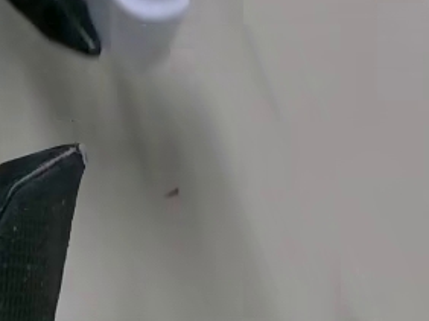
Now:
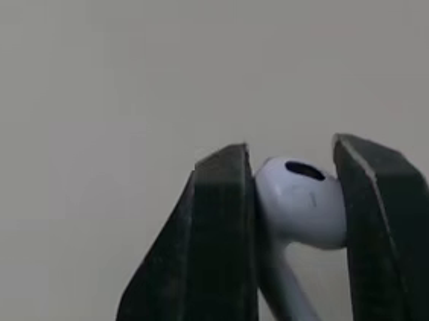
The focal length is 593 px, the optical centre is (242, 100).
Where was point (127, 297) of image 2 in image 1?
on the gripper
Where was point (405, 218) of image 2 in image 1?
on the gripper
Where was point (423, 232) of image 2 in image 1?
on the gripper
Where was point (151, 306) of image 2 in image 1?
on the gripper
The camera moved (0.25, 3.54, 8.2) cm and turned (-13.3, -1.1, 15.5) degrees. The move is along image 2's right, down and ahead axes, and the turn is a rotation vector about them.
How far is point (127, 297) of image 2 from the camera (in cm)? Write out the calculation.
Same point in image 1: it moves with the camera, so can't triangulate
Depth ~ 6.8 cm
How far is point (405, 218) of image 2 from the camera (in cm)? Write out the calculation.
Same point in image 1: it moves with the camera, so can't triangulate
Depth ~ 7.1 cm
